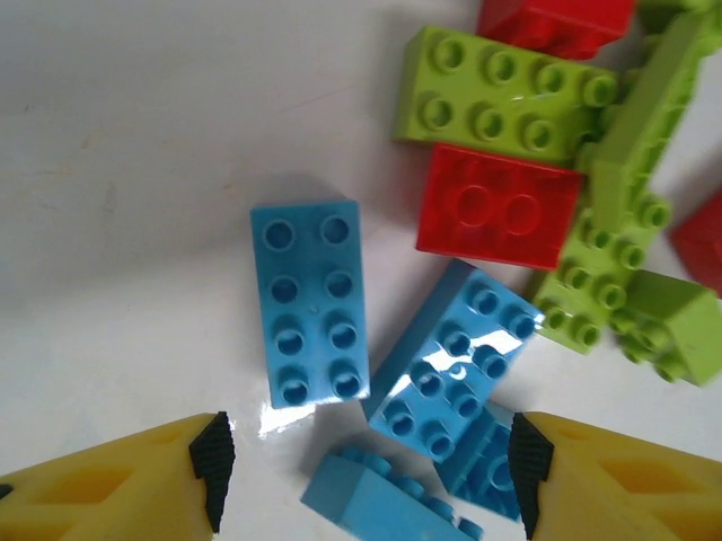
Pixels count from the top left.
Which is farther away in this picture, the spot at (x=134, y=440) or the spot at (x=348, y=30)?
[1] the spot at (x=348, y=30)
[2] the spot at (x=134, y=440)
[1] the spot at (x=348, y=30)
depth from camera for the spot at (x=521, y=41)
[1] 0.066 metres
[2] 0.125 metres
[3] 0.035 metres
[2] 0.125 metres
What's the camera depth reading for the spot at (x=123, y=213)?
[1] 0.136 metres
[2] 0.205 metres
[1] 0.136 metres
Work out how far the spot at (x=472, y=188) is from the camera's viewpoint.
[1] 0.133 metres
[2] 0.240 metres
[1] 0.133 metres
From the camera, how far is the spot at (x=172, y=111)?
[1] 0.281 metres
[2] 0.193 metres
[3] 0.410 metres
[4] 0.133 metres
[4] 0.133 metres
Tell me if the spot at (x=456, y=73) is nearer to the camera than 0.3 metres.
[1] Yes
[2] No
[1] Yes
